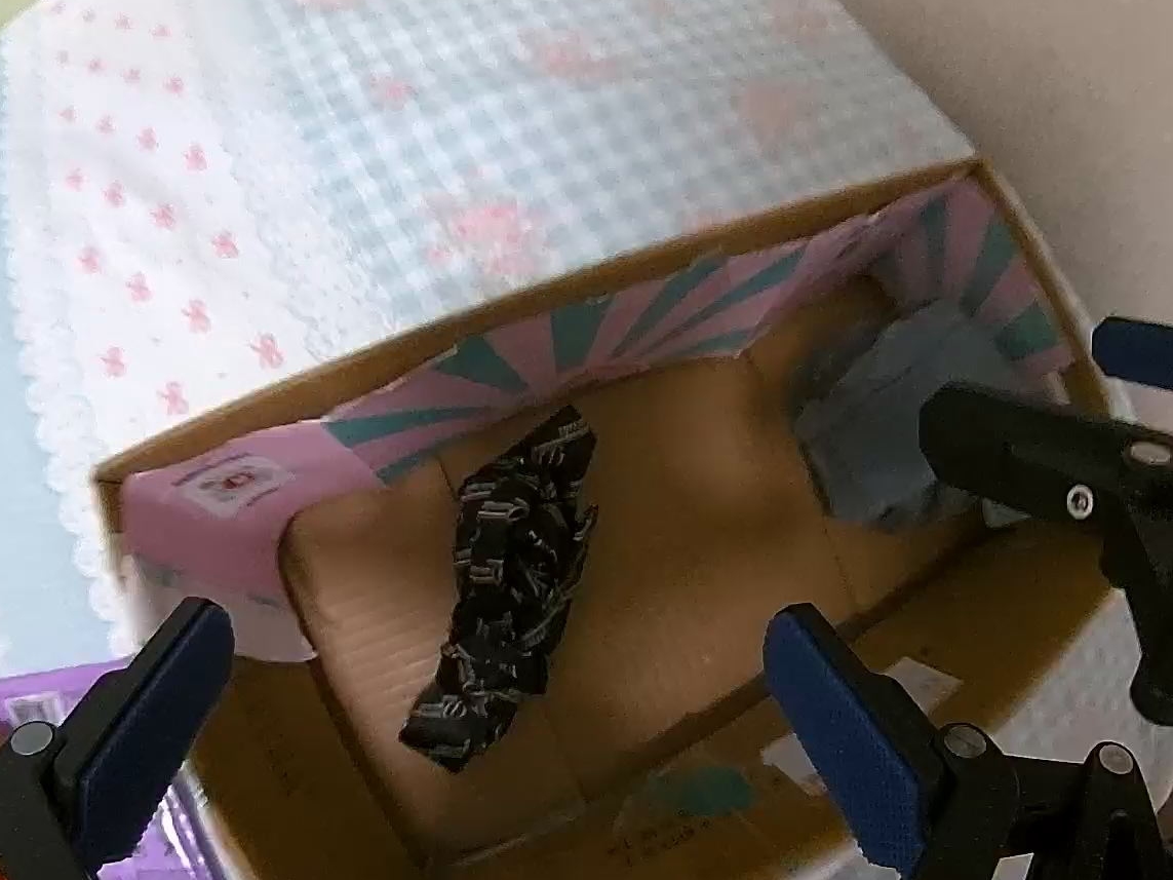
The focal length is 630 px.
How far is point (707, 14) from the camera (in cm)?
28.3
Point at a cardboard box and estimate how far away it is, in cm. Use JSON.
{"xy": [640, 801], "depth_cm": 18.8}
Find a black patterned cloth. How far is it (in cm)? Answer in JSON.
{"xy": [520, 527], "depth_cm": 19.0}
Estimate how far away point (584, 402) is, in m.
0.230
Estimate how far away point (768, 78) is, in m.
0.274
